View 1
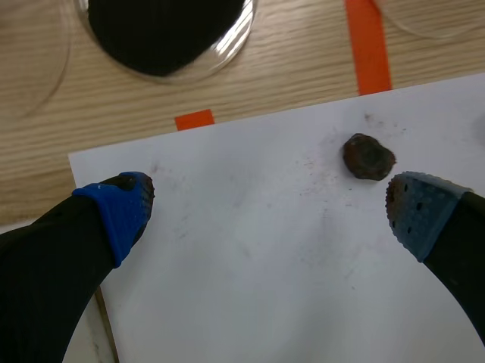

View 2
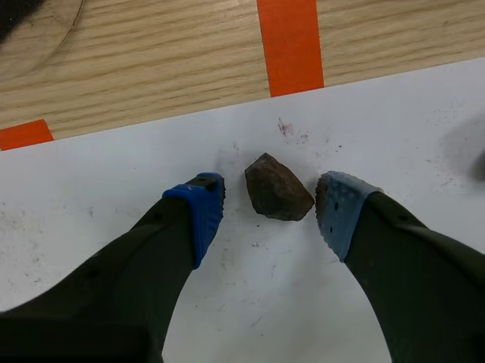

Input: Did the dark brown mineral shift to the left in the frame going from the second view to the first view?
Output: no
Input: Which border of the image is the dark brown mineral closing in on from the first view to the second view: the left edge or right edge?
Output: left edge
